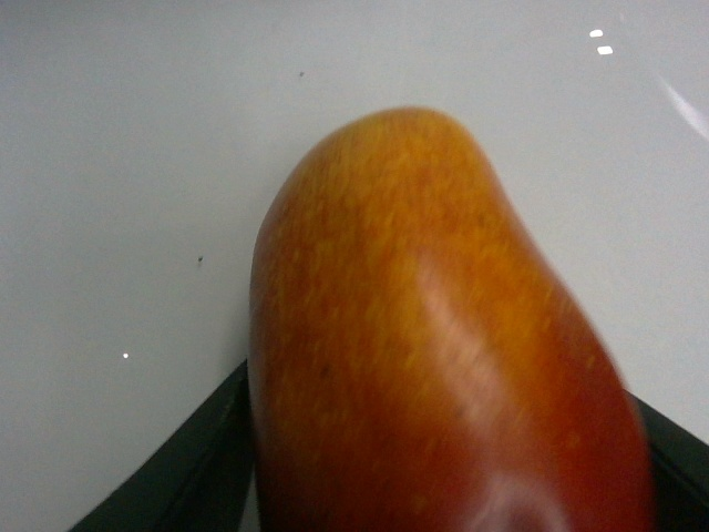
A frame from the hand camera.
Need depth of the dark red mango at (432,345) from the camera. approx. 5.9 centimeters
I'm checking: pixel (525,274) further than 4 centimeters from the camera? yes
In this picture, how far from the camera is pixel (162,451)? approx. 7.0 centimeters
